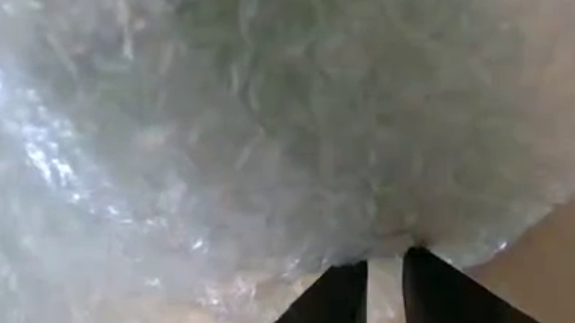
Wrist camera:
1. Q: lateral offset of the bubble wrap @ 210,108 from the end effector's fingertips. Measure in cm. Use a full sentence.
For the fingers to line up with the bubble wrap @ 210,108, the hand should shift 3.7 centimetres to the left.
